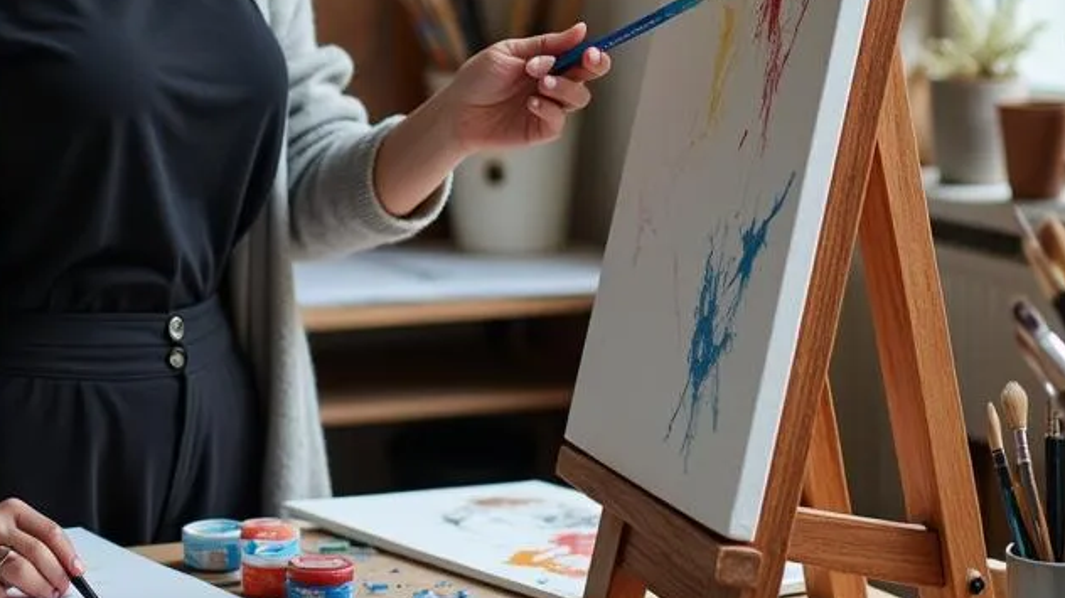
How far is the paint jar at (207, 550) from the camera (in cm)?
189.4
